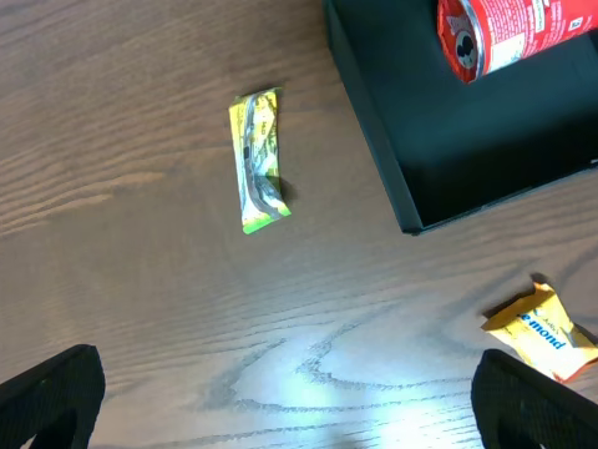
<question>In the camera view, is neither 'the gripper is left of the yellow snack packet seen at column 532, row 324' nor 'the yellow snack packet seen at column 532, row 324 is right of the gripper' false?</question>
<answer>Yes.</answer>
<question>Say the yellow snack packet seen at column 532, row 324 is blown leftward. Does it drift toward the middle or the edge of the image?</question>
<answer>The middle.</answer>
